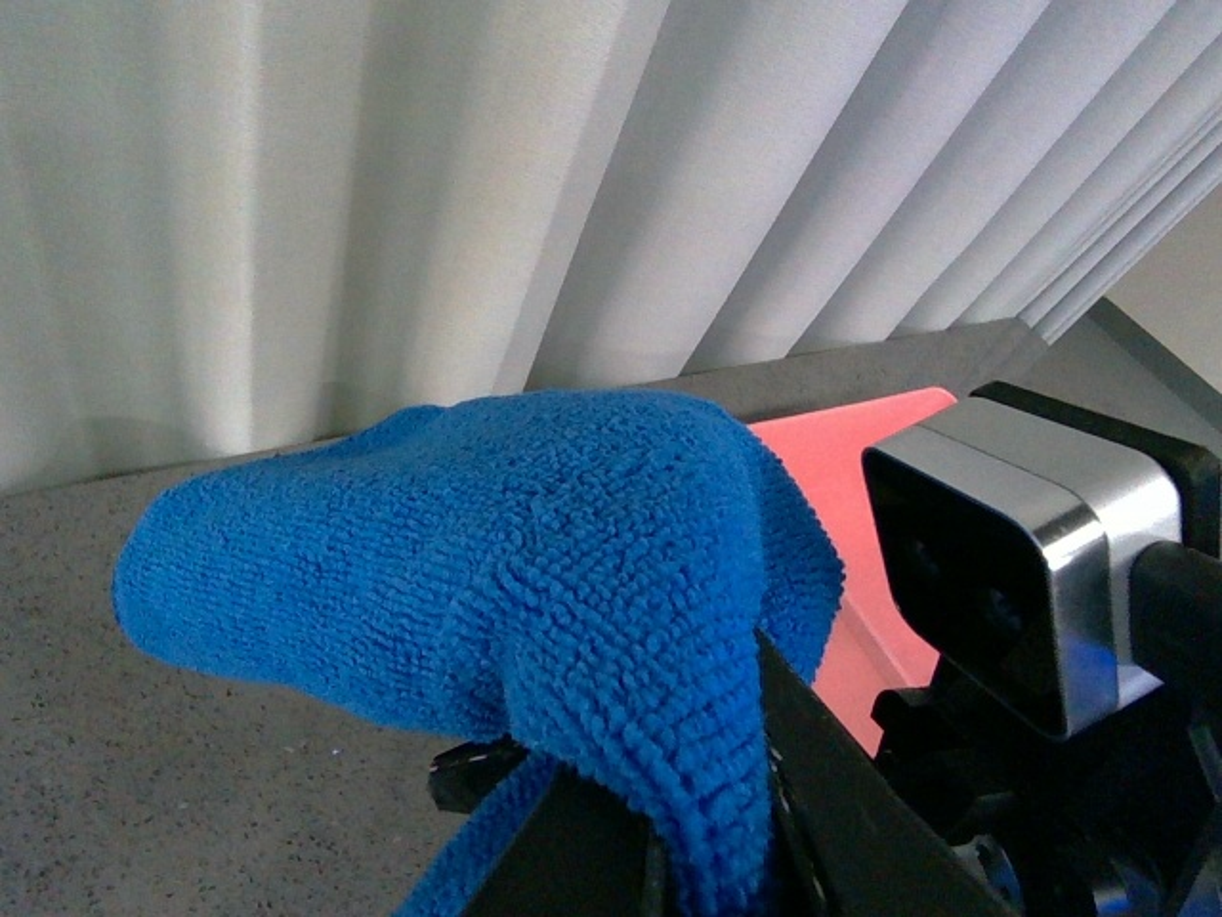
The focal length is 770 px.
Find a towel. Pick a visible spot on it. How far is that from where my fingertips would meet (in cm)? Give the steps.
Where the fingertips would meet: at (677, 631), depth ≈ 10.2 cm
Towel: at (548, 568), depth ≈ 8.1 cm
Forward = object depth - fingertip depth = 8.1 - 10.2 = -2.1 cm
Right of the fingertips ≈ -1.5 cm
Down from the fingertips ≈ -1.1 cm
Straight-line distance = sqrt(forward^2 + right^2 + down^2) = sqrt((-2.1)^2 + (-1.5)^2 + (-1.1)^2) = 2.8 cm
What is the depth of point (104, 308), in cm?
41.5
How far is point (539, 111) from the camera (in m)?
0.385
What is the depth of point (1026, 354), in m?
1.000
